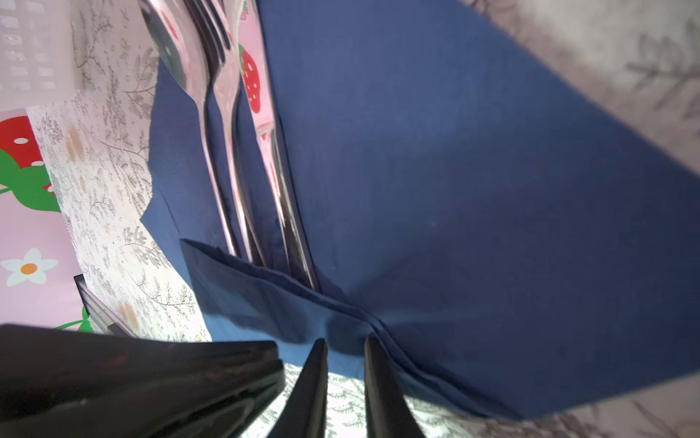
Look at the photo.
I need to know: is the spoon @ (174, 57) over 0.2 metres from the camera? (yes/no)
no
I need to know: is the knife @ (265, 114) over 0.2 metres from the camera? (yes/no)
no
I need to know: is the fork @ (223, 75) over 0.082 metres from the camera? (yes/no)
yes
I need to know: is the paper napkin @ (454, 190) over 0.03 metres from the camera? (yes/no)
yes
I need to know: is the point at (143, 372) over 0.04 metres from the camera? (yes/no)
yes
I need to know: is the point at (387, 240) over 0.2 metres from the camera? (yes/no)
no
